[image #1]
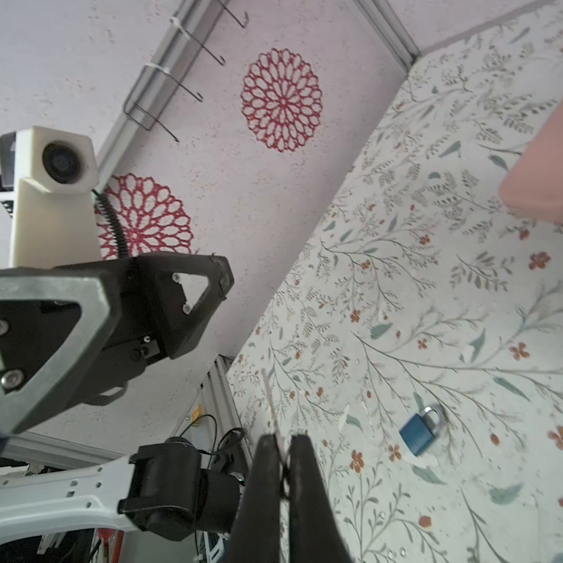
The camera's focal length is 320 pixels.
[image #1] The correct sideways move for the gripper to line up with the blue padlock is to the right.
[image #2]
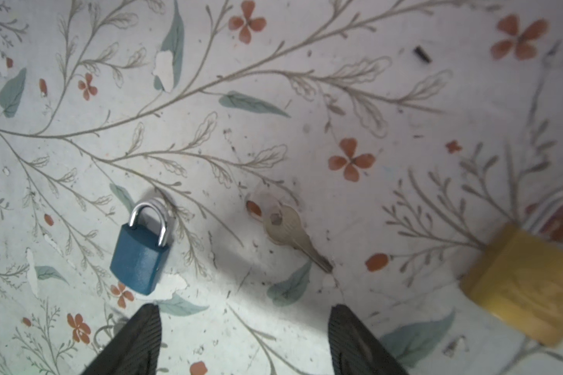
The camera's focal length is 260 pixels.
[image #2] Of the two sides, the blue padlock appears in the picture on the left.
